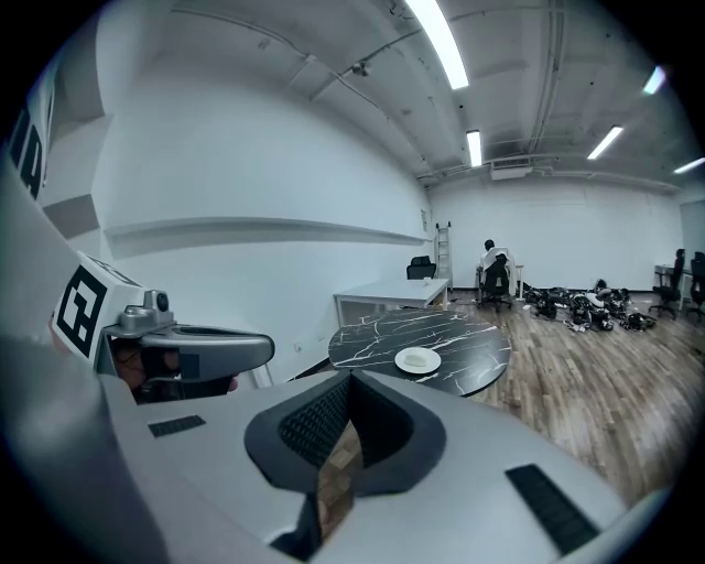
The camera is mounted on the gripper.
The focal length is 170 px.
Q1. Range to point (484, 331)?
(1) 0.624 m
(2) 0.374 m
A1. 1

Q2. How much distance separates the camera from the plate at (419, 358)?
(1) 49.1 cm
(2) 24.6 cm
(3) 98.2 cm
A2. 1

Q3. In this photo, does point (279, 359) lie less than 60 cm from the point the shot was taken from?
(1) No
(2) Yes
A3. 1

